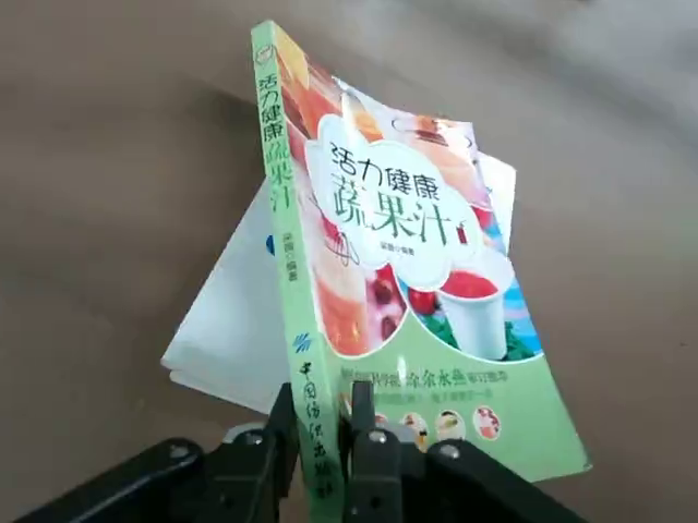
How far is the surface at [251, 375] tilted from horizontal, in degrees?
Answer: 8 deg.
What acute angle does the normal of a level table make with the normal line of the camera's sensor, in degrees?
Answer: 36 deg.
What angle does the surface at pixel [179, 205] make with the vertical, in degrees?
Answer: 90 deg.
